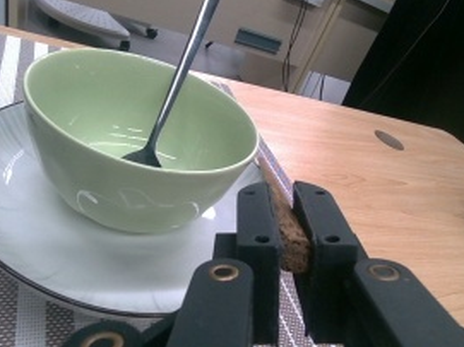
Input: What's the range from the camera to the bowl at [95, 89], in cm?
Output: 22.2 cm
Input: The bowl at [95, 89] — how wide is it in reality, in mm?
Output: 94 mm
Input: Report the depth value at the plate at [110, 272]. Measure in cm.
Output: 18.5 cm
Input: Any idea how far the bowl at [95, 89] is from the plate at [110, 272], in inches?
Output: 4.4 in
